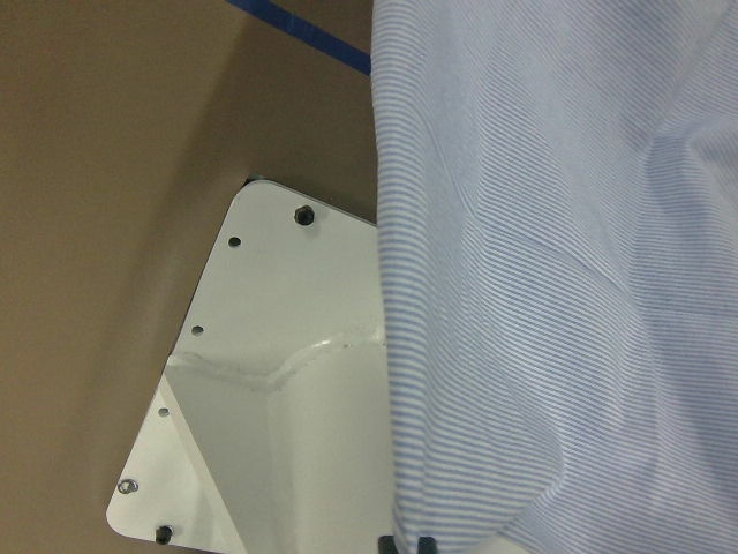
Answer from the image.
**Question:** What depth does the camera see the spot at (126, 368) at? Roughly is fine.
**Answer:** About 327mm

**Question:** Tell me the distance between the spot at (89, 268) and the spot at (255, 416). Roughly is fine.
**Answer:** About 127mm

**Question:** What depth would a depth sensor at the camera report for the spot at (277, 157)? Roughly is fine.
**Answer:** About 302mm

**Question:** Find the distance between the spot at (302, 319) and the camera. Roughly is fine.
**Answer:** About 333mm

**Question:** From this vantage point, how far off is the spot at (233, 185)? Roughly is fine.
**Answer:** About 302mm

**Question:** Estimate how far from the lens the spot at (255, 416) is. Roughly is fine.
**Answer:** About 319mm

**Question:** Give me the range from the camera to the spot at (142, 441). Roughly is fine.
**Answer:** About 342mm

